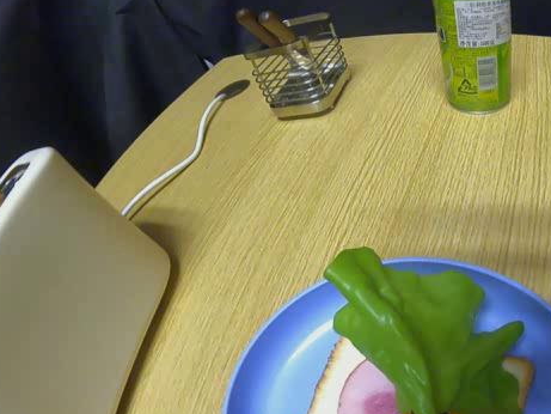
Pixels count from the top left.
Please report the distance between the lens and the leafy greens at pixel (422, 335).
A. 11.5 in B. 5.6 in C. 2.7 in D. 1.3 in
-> B.
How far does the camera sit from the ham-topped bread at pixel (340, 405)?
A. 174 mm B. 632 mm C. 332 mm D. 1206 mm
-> A.
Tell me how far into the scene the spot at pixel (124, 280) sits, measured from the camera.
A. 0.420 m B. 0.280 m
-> B.
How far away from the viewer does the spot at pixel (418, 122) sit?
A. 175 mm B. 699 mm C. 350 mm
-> C.
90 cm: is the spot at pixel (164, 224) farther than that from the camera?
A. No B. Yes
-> A.
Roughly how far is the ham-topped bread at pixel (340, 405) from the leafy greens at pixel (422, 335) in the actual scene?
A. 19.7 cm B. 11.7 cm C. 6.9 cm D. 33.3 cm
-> C.
